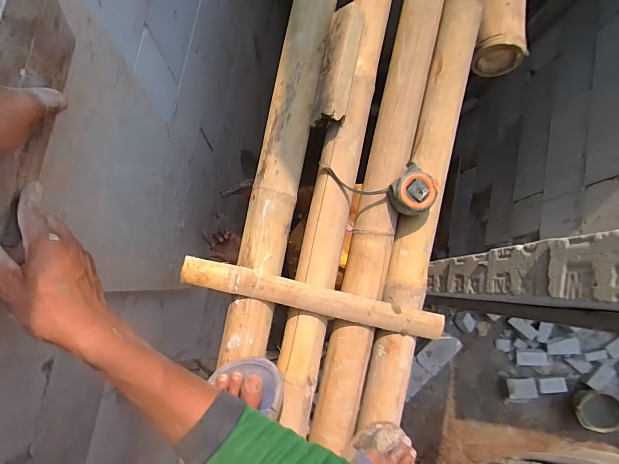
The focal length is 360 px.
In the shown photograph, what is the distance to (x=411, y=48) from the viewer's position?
0.63m

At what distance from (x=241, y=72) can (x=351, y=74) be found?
0.89m

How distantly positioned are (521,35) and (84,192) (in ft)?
2.67

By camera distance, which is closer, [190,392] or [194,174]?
[190,392]

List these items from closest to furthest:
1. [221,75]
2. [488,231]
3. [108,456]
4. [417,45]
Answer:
[417,45] < [108,456] < [221,75] < [488,231]

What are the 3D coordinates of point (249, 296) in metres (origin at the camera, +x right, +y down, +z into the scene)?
(-0.093, 0.100, 0.550)

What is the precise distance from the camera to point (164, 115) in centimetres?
75.2

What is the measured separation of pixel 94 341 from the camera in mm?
307

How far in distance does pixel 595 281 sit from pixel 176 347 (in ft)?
4.18

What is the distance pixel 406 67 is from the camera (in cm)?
63.3

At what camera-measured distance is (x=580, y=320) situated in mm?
803

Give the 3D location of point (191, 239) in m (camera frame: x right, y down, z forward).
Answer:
(-0.356, 0.023, 1.065)

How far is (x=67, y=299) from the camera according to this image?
30.4 cm

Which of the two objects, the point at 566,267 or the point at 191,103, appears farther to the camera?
the point at 191,103

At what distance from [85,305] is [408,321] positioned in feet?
1.50

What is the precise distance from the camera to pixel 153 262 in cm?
80.0

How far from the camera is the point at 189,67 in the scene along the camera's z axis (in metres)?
0.85

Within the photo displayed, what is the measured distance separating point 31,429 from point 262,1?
4.980 ft

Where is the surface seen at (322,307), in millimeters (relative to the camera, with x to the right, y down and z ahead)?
(20, 118, 560)

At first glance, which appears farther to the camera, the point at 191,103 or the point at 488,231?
the point at 488,231

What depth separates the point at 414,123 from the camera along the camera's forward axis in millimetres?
642

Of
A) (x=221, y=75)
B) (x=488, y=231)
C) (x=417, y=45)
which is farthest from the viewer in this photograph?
(x=488, y=231)

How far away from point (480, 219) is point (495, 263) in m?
1.29
